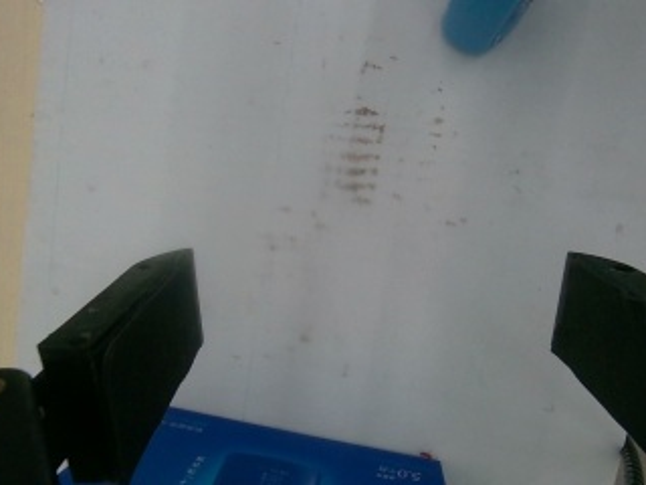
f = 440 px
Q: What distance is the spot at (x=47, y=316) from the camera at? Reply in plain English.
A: Judging by eye, the spot at (x=47, y=316) is 36.9 centimeters from the camera.
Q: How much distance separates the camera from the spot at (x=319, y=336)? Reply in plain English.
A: The depth of the spot at (x=319, y=336) is 34.5 centimeters.
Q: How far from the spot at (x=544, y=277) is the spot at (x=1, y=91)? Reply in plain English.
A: The vector from the spot at (x=1, y=91) to the spot at (x=544, y=277) has a length of 45.8 centimeters.
